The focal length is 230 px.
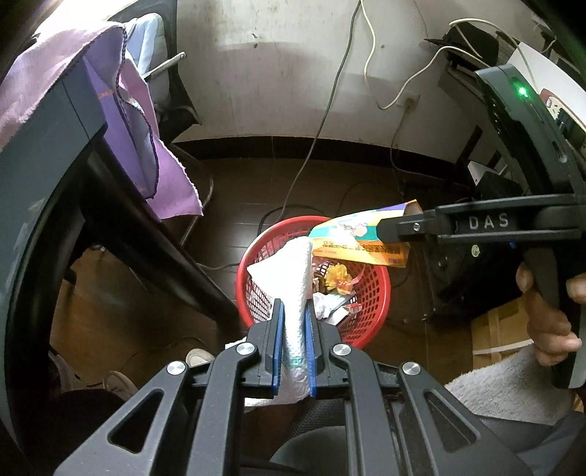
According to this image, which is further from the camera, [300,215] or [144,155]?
[300,215]

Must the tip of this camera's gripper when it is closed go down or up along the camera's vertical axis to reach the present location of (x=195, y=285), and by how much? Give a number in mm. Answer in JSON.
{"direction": "down", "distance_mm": 37}

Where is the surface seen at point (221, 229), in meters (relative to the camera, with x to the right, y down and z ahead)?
(-0.283, -0.075, 0.841)

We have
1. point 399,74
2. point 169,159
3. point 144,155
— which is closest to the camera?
point 144,155

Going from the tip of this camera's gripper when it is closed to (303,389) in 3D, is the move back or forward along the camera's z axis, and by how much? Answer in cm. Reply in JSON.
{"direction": "back", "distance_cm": 3.2}

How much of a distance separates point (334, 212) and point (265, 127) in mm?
479

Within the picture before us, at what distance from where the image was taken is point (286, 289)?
4.65 inches

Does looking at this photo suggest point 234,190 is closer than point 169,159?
No

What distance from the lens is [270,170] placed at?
0.991 m

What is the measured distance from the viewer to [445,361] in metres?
0.608

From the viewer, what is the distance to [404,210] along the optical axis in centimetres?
14.3

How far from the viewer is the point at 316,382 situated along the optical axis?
6.6cm

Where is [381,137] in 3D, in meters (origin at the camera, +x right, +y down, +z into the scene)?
(0.396, -0.508, 0.880)

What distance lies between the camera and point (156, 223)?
256 mm

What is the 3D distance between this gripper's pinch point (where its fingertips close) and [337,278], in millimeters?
232

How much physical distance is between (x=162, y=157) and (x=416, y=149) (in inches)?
42.93

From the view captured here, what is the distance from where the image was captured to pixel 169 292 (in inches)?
14.50

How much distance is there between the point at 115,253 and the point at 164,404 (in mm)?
262

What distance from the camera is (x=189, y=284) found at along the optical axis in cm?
39.0

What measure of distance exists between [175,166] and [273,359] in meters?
0.235

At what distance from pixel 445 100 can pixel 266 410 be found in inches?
52.60

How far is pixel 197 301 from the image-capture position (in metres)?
0.457

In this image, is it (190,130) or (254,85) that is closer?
(254,85)

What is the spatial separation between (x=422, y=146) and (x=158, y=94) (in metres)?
1.086

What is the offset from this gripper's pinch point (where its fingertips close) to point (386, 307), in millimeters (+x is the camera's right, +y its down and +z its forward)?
(135, 50, 170)

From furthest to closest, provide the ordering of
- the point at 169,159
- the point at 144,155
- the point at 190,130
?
1. the point at 190,130
2. the point at 169,159
3. the point at 144,155

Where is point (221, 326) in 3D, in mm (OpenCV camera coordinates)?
(-237, 253, 675)
